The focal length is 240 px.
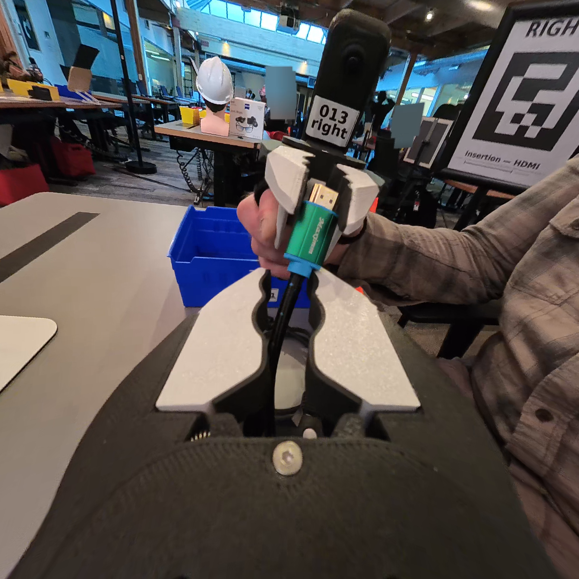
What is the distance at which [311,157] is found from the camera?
0.164m

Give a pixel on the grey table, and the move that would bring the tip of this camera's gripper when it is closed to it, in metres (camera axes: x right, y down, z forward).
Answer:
[94,282], offset (-0.335, -0.002, 0.273)

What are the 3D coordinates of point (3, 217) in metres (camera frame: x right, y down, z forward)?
(-0.629, -0.157, 0.534)

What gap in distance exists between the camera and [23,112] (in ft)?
6.198

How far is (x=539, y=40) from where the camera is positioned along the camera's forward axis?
18.36 inches

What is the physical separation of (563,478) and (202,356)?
0.346 m

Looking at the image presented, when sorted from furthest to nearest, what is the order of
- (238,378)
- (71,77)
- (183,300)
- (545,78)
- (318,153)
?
(71,77) > (545,78) > (183,300) > (318,153) > (238,378)

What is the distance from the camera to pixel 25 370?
0.279 m

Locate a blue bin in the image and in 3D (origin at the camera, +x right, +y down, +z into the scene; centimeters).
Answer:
(213,250), at (-17.1, -8.7, 54.4)

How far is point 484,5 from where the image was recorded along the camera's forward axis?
337.1 centimetres

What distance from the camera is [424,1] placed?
3329 millimetres

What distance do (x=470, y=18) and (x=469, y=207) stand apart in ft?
17.051

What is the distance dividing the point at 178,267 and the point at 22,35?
283.33 inches

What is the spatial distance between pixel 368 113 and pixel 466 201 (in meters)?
2.117

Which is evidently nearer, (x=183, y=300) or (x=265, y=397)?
(x=265, y=397)

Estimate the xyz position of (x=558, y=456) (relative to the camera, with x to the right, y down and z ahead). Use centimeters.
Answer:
(24.8, 15.4, 22.3)

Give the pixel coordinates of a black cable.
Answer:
[282, 313]

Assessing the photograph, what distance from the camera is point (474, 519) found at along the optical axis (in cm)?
4.1

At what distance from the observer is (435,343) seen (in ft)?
4.808

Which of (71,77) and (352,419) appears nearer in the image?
(352,419)

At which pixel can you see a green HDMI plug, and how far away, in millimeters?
(313,225), 107 millimeters
